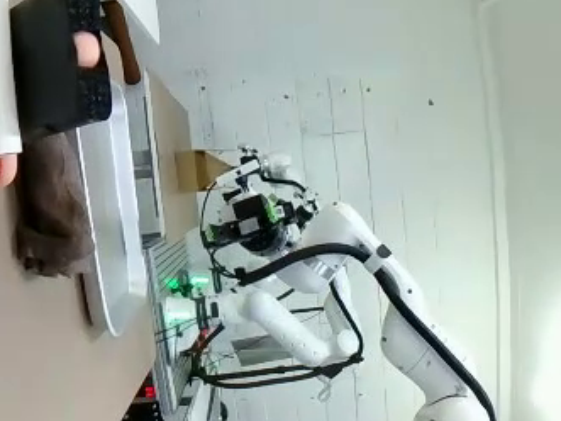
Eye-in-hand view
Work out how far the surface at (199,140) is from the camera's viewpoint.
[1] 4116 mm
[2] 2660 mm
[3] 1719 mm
1
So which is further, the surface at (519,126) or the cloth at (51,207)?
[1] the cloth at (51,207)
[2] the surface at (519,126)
2
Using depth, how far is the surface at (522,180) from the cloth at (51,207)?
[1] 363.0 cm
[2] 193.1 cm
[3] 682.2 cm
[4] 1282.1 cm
1
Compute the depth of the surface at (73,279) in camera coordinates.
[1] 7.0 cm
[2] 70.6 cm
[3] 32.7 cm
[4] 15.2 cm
2
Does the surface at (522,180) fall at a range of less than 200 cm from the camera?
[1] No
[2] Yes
1
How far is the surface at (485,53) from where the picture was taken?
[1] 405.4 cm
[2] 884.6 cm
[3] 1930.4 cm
1
